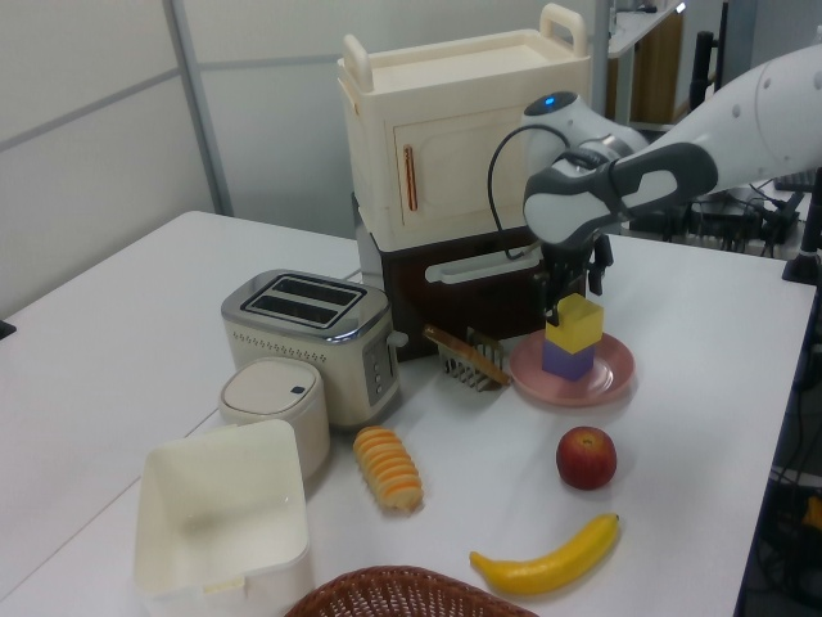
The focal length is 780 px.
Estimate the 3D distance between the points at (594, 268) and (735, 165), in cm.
41.3
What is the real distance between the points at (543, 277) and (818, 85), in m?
0.498
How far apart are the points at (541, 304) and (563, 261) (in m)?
0.070
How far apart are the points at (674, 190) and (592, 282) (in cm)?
42.3
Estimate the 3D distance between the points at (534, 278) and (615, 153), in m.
0.246
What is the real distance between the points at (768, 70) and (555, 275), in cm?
45.5
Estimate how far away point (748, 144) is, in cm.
73.4
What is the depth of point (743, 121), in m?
0.730
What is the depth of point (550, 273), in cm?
111.9
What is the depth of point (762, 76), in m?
0.718
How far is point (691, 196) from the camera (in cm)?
78.3
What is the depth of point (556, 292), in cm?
113.8
